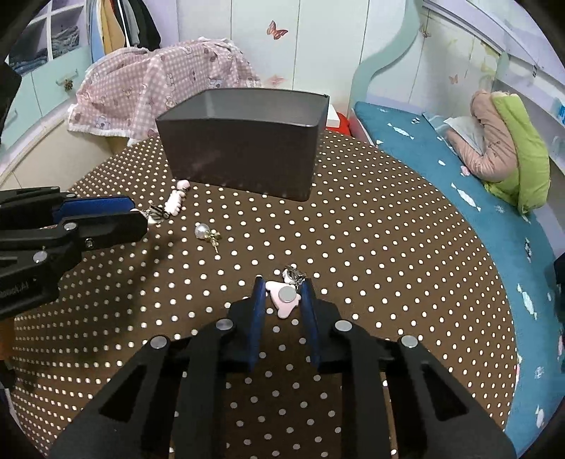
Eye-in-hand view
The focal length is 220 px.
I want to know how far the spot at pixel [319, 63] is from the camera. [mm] 1033 millimeters
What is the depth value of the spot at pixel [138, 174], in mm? 213 millimeters
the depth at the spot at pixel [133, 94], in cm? 55.0 centimeters
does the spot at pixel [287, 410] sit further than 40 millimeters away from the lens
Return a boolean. true
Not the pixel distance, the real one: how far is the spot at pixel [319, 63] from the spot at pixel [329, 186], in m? 1.301 meters
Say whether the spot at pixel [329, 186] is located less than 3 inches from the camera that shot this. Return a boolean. false
